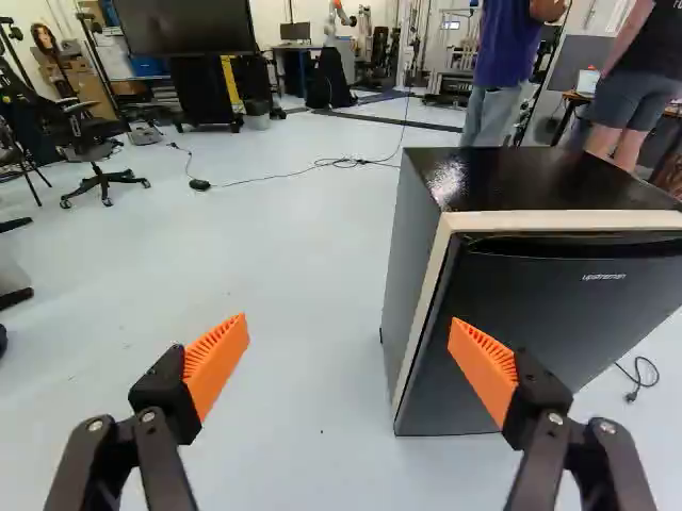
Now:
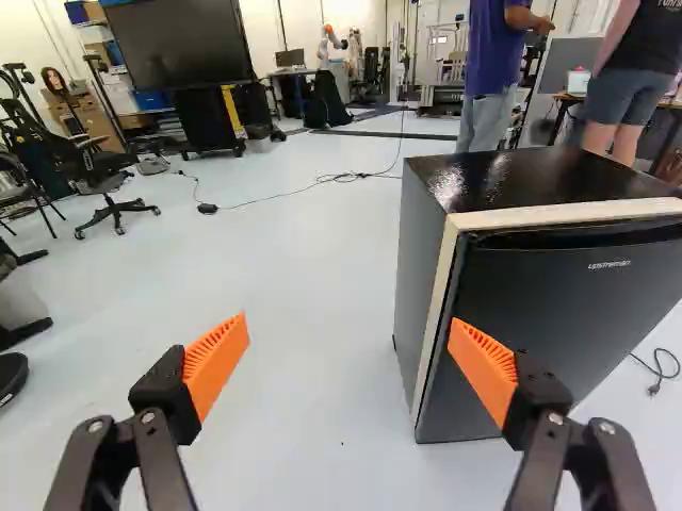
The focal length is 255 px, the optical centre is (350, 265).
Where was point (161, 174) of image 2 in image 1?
[153, 145]
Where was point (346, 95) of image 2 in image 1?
[352, 75]
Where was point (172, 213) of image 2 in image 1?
[162, 187]
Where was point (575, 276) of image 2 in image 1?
[569, 285]
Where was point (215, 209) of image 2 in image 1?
[208, 186]
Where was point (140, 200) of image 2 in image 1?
[129, 171]
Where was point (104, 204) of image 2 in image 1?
[92, 174]
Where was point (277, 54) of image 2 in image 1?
[282, 26]
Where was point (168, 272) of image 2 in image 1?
[156, 248]
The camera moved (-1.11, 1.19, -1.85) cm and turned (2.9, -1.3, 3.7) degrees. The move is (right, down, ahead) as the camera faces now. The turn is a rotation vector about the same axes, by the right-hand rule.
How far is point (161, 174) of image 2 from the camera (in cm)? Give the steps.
In image 1: (153, 145)
Lens distortion: small
Corrected for the turn = (153, 145) rotated by (-2.9, 1.3, -3.7) degrees = (159, 174)
Shift in x = 159 - 161 = -2 px, too small to triangulate
Estimated depth ≈ 338.7 cm
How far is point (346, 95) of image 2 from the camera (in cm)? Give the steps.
In image 1: (352, 75)
Lens distortion: small
Corrected for the turn = (352, 75) rotated by (-2.9, 1.3, -3.7) degrees = (346, 94)
Shift in y = 94 - 95 = -1 px, too small to triangulate
Estimated depth ≈ 671.9 cm
